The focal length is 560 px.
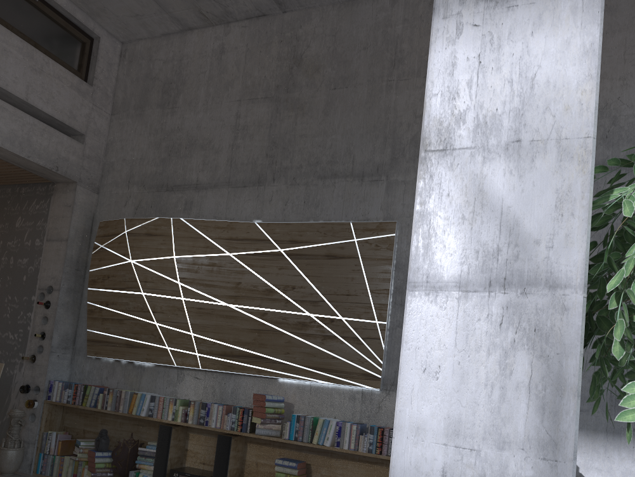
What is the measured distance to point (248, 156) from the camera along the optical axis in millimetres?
5981

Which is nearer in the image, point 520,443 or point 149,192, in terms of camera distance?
point 520,443

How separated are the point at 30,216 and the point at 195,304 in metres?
2.56

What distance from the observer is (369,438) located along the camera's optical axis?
172 inches

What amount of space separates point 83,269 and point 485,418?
607 cm

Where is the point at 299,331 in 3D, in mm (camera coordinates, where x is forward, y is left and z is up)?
(5143, 166, -869)

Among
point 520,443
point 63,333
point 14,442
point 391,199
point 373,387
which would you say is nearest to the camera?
point 520,443

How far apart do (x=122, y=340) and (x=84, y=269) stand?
44.5 inches

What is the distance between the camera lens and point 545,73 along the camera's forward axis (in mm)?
1398

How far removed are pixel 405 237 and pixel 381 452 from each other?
189 cm

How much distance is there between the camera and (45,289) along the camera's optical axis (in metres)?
6.23

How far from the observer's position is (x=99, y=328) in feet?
19.7

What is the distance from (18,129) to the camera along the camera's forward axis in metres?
5.80

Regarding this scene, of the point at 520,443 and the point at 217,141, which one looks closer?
the point at 520,443

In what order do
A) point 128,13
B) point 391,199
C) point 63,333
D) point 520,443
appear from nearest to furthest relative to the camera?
point 520,443 → point 391,199 → point 63,333 → point 128,13

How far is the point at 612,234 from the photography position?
5.09 ft

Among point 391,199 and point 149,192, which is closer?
point 391,199

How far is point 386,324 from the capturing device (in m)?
4.86

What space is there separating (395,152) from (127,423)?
3891 mm

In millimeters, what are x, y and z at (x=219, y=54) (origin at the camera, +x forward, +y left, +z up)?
(6502, 1085, 1996)

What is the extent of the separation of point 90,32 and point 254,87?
218cm

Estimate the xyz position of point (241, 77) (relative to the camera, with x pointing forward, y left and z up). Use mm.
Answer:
(6290, 817, 1699)

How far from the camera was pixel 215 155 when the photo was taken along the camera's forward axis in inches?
243
